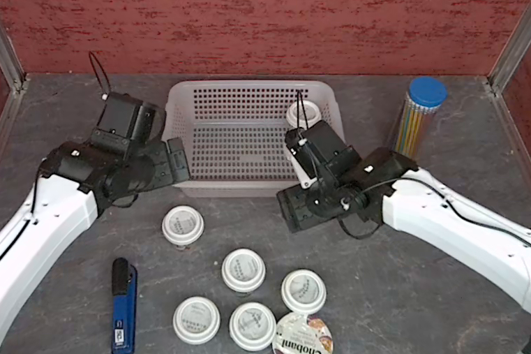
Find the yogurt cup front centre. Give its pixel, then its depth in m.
(252, 325), 0.800 m
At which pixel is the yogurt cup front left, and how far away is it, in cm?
(197, 320), 80.3 cm
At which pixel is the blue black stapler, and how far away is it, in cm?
(124, 275), 87.3 cm
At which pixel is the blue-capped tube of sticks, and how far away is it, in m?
(425, 94), 0.936 m
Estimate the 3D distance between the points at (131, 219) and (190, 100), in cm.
27.8
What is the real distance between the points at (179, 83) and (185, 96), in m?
0.030
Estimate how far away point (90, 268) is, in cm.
92.7
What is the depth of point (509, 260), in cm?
47.5
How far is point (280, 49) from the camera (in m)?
1.208
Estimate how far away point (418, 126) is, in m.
0.980
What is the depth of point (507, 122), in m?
1.221
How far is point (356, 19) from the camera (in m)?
1.139
